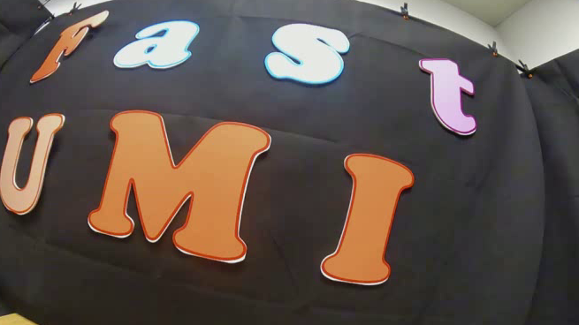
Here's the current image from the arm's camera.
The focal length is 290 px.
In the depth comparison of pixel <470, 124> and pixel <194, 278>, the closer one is pixel <194, 278>.
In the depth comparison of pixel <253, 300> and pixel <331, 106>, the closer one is pixel <253, 300>.
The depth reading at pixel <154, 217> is 50.0 cm.
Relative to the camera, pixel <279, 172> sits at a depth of 55.3 cm.
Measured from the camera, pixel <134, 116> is 55.5 cm away.
